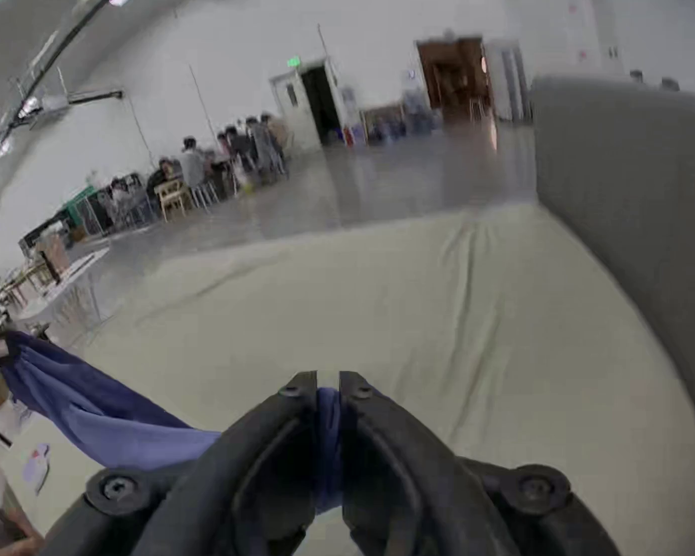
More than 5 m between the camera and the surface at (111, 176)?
yes
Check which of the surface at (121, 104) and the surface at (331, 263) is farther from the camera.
surface at (121, 104)
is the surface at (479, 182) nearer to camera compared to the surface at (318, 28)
yes
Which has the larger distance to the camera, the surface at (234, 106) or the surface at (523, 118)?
surface at (234, 106)
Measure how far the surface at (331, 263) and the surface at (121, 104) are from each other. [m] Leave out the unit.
9.51
